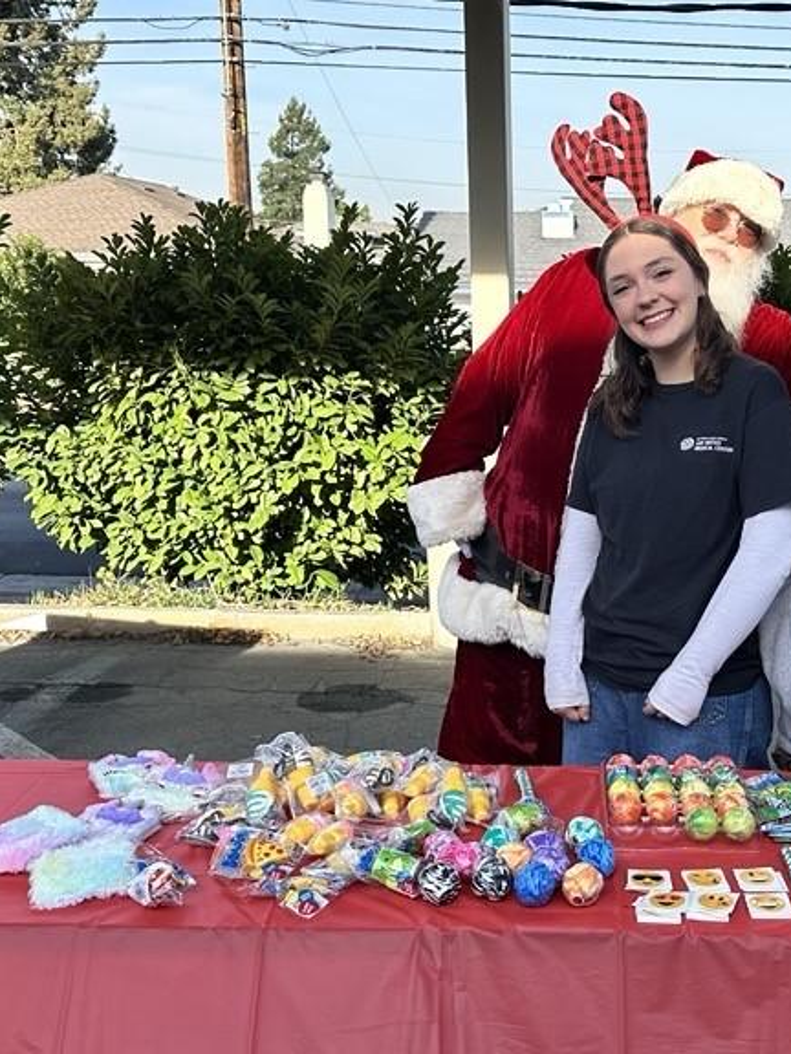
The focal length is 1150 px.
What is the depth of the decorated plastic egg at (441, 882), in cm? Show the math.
Opposite edges: (438, 860), (438, 906)
True span ≈ 6.3 cm
Span in the image = 906 - 860 = 46 px
Depth = focal length · true span / span in the image = 1150 · 6.3 / 46 = 157.5 cm
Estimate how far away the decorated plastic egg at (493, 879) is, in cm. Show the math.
Opposite edges: (490, 851), (490, 901)
True span ≈ 7.0 cm
Span in the image = 901 - 851 = 50 px
Depth = focal length · true span / span in the image = 1150 · 7.0 / 50 = 161.0 cm
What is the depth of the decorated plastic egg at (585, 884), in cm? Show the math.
Opposite edges: (582, 861), (582, 907)
True span ≈ 6.3 cm
Span in the image = 907 - 861 = 46 px
Depth = focal length · true span / span in the image = 1150 · 6.3 / 46 = 157.5 cm
